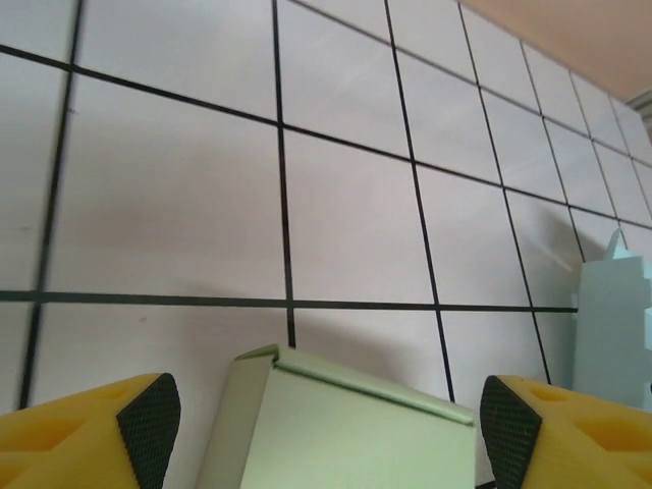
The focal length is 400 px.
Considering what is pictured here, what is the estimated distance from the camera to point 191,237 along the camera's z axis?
0.177 meters

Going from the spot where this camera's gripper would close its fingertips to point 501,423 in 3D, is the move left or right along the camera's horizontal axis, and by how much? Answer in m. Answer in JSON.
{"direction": "right", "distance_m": 0.036}

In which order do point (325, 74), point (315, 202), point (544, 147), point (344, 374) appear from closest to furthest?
point (344, 374) < point (315, 202) < point (325, 74) < point (544, 147)

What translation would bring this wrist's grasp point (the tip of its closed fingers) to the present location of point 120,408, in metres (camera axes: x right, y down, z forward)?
(-0.039, -0.005, -0.021)

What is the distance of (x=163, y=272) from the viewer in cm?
16.7

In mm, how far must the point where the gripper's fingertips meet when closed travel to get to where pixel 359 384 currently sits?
61

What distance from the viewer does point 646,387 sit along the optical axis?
233mm

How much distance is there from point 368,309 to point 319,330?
3.4 cm

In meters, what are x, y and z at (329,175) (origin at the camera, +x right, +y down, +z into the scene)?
(0.003, -0.041, 0.231)

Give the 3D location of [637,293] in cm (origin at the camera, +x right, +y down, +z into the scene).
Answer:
(20.1, 3.0, 25.6)

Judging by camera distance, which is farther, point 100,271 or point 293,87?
point 293,87

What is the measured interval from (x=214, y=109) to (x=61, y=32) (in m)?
0.070

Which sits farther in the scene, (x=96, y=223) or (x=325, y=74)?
(x=325, y=74)

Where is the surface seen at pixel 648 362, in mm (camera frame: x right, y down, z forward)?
(192, 68, 237)

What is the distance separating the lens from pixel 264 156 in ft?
0.694

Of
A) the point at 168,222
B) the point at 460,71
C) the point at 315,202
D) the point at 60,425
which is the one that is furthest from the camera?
the point at 460,71

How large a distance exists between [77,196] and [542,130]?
40.6 centimetres

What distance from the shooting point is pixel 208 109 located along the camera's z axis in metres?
0.202

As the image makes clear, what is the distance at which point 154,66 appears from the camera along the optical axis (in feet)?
0.635

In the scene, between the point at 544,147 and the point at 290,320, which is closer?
the point at 290,320

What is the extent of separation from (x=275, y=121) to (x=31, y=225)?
12.6 cm

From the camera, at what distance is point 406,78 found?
301mm

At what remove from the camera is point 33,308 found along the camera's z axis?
5.50 inches

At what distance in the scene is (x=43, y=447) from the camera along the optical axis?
6.8cm

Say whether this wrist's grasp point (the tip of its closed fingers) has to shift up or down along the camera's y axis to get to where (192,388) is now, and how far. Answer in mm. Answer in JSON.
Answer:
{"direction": "down", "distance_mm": 22}

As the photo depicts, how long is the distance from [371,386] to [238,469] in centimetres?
5.5

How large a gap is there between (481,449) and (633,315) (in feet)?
0.431
